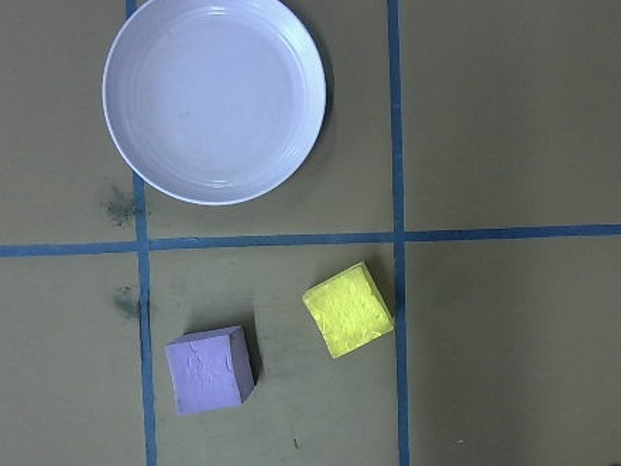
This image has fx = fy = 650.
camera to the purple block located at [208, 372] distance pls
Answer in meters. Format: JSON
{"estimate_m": 0.565}

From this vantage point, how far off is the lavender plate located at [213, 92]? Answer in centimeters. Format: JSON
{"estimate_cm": 61.4}

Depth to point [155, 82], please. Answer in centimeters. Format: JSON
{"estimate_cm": 61.6}

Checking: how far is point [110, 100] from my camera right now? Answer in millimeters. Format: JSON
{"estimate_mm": 601}

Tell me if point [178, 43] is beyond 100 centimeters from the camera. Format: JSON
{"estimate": false}

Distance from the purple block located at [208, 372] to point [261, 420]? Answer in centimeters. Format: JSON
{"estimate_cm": 9.4}

